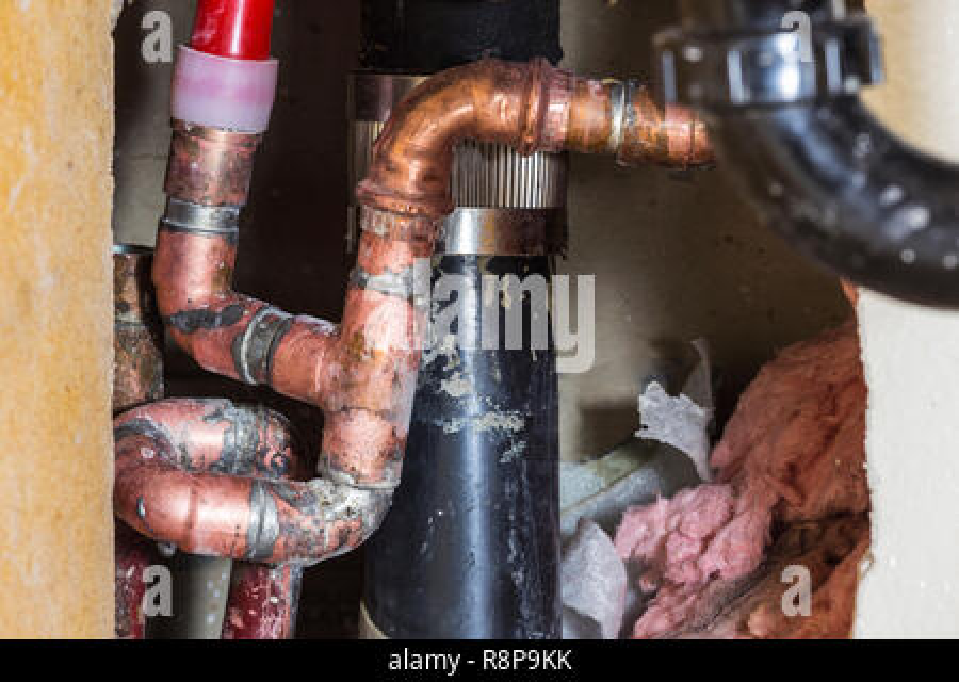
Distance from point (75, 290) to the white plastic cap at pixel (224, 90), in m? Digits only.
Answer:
0.081
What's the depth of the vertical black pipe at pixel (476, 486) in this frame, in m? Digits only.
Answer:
0.455
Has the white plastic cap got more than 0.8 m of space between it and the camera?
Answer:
No.
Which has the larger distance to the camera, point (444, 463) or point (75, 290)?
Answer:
point (444, 463)
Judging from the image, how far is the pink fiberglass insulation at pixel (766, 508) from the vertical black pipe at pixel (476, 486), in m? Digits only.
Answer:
0.081
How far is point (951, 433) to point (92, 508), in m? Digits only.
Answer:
0.171
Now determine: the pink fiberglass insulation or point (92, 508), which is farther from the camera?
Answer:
pink fiberglass insulation
